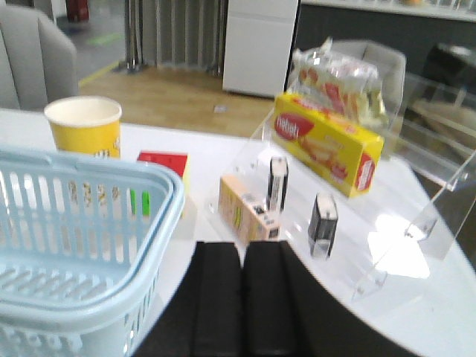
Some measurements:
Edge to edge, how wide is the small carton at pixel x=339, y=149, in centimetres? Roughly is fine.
roughly 9cm

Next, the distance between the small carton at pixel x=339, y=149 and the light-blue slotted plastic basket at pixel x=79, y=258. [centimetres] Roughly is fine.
It comes to 39cm.

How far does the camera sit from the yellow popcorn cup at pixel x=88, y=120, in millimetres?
619mm or so.

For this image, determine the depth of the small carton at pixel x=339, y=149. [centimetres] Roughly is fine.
Somewhere near 49cm.

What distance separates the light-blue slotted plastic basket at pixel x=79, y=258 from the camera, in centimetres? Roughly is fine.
About 52cm from the camera.

